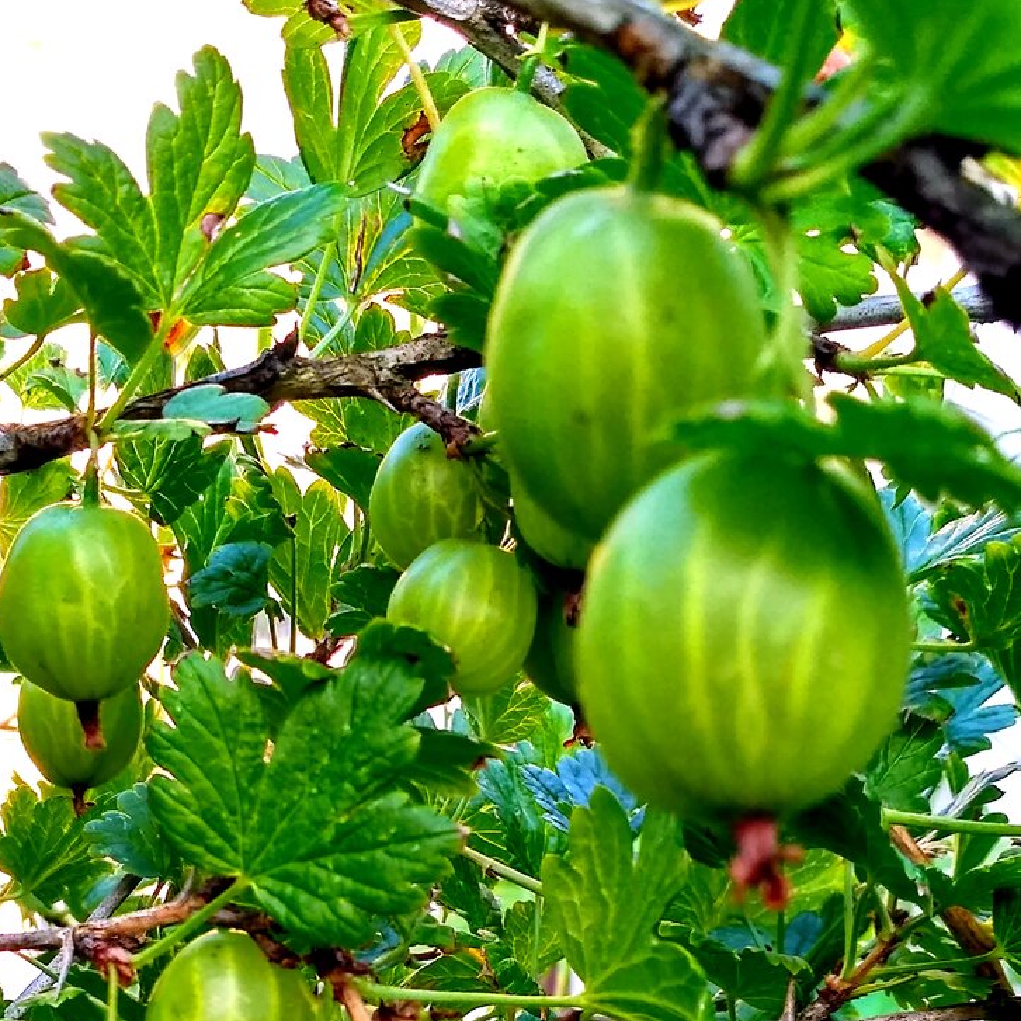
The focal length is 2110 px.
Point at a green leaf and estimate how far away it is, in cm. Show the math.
Pixel: (294, 804)
Endpoints: (163, 700), (429, 885)
Span in the image = √((429 − 163)² + (885 − 700)²) = 324 px
Physical span ≈ 3.1 cm
Depth = focal length × physical span ÷ span in the image = 2110 × 3.1 ÷ 324 = 20.2 cm
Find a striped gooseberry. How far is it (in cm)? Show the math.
Pixel: (745, 636)
Endpoints: (684, 816), (798, 462)
Span in the image = √((798 − 684)² + (816 − 462)²) = 372 px
Physical span ≈ 2.6 cm
Depth = focal length × physical span ÷ span in the image = 2110 × 2.6 ÷ 372 = 14.7 cm
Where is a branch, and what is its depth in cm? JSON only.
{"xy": [249, 378], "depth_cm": 22.6}
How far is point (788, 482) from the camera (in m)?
0.146
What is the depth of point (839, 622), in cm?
14.6
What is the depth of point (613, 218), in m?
0.157
